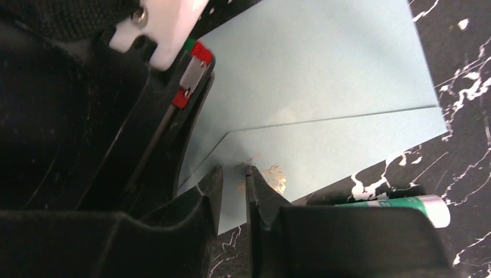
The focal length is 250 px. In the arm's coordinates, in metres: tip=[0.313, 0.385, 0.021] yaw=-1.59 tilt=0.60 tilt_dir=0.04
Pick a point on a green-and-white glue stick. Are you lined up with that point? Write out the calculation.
Green-and-white glue stick: at (428, 204)
Spot straight below the gripper: (233, 168)
Error right in the picture ≈ 0.120 m
Error up in the picture ≈ -0.021 m
Picture right, in the arm's axes = (cos(yaw), sin(yaw)) = (cos(-1.59), sin(-1.59)) = (-0.019, -1.000)
Picture up, in the arm's axes = (-sin(yaw), cos(yaw)) = (1.000, -0.019)
Move = error right × picture right + error up × picture up = 0.120 × (-0.019, -1.000) + (-0.021) × (1.000, -0.019) = (-0.023, -0.120) m
Target = tip + move = (0.313, 0.385) + (-0.023, -0.120) = (0.290, 0.265) m
Length of the move = √((-0.023)² + (-0.120)²) = 0.122 m
Lined up (within 0.02 m)? 0.122 ≥ 0.02, so no
